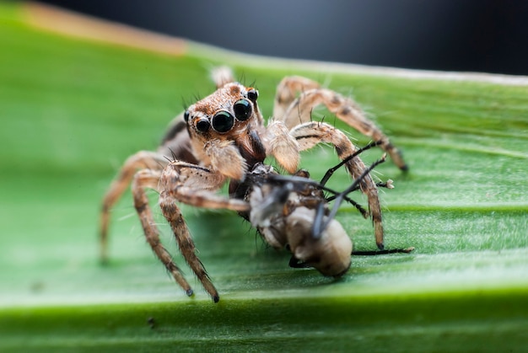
| grip width for the jumping spider located at 234,154 | 1.0 cm. |
| distance from camera to the jumping spider located at 234,154 | 2.8 cm. |
